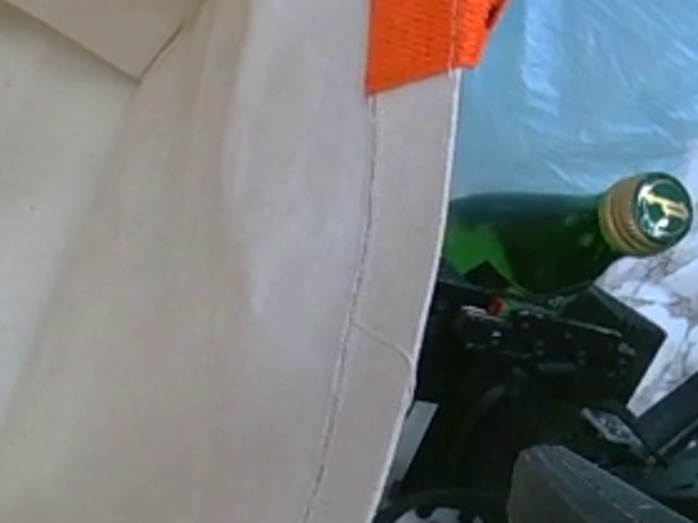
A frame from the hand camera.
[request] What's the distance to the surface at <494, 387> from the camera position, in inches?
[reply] 13.8 in
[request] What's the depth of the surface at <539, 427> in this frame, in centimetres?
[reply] 34.6 cm
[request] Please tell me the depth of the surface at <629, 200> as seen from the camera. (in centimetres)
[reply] 34.8 cm
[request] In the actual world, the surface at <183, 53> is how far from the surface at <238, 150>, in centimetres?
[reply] 12.7 cm
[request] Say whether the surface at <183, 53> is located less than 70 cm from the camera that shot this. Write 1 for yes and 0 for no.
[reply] 1
